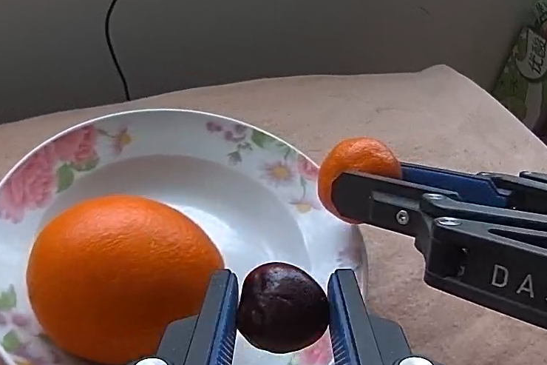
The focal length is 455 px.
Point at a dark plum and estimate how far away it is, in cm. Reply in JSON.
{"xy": [283, 307], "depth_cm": 11.0}
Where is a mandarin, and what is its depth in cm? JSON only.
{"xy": [356, 162], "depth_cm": 19.0}
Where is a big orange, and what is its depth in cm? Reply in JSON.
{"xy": [123, 274], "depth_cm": 14.0}
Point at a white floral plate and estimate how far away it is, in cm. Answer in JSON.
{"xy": [174, 136], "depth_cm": 25.5}
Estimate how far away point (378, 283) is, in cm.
23.5
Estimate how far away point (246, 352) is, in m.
0.177
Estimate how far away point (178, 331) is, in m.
0.093
